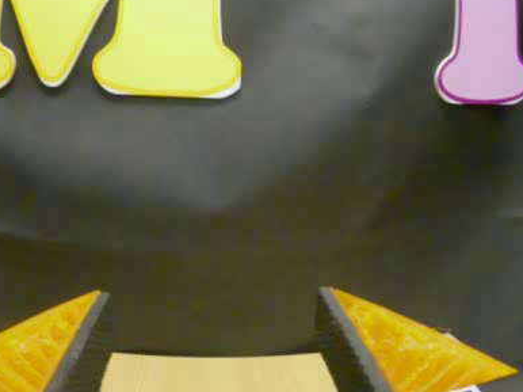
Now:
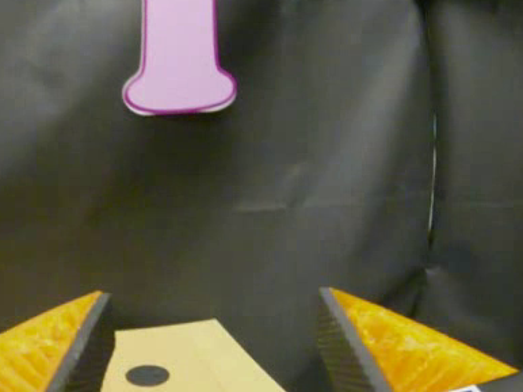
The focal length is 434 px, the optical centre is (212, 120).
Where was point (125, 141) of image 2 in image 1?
[428, 133]
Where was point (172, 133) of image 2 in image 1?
[468, 127]
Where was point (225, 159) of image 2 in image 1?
[506, 158]
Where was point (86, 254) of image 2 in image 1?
[353, 266]
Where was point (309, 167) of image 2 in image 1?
out of view
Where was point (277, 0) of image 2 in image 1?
out of view
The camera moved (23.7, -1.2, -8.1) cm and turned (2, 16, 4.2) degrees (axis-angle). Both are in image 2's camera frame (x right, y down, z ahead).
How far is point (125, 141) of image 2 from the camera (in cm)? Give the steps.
Same point in image 1: (428, 133)
Lens distortion: too large to triangulate
Depth by eye ≈ 59.7 cm
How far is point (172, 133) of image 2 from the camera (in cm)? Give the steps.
Same point in image 1: (468, 127)
Lens distortion: too large to triangulate
Depth by eye ≈ 62.0 cm
